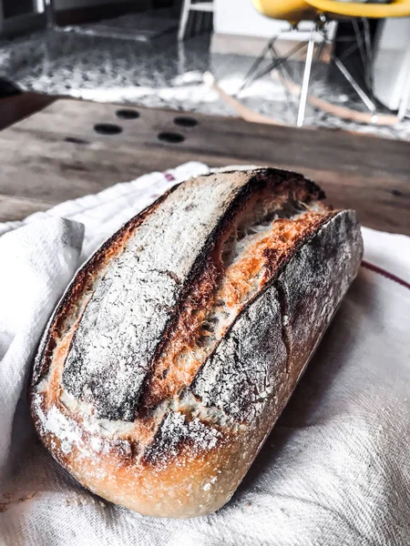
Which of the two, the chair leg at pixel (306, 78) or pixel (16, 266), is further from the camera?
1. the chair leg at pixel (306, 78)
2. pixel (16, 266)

1

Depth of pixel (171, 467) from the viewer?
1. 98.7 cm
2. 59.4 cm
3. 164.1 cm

2

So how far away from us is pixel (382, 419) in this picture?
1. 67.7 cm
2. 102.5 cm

1

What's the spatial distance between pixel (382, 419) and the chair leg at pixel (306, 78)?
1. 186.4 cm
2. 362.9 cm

1

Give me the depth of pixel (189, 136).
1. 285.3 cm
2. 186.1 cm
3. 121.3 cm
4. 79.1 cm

3

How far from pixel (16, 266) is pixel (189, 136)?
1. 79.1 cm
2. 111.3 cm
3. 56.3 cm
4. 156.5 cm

3

